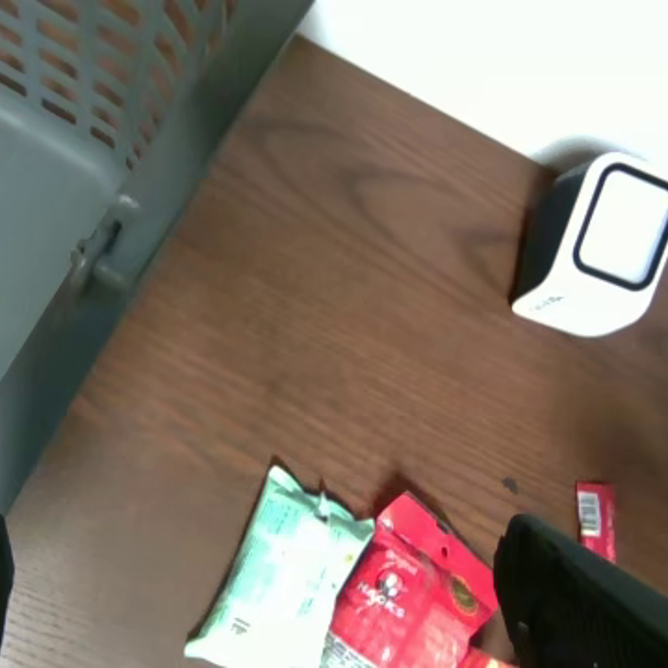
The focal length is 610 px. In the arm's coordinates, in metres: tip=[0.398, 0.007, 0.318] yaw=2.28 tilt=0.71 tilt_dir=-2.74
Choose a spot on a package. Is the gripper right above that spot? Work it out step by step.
Package: pixel (305, 540)
Going straight down, the gripper lands at: (124, 483)
Gap right in the image ≈ 0.118 m
Gap up in the image ≈ -0.035 m
Image right, in the arm's axes = (cos(yaw), sin(yaw)) = (cos(2.28), sin(2.28)) = (-0.651, 0.759)
Image up, in the arm's axes = (-sin(yaw), cos(yaw)) = (-0.759, -0.651)
Move = gap right · image right + gap up · image up = 0.118 · (-0.651, 0.759) + (-0.035) · (-0.759, -0.651) = (-0.050, 0.112) m
Target = tip + move = (0.398, 0.007) + (-0.050, 0.112) = (0.348, 0.119) m
Length of the move = √((-0.050)² + 0.112²) = 0.123 m
Lined up (within 0.02 m)? 0.123 ≥ 0.02, so no
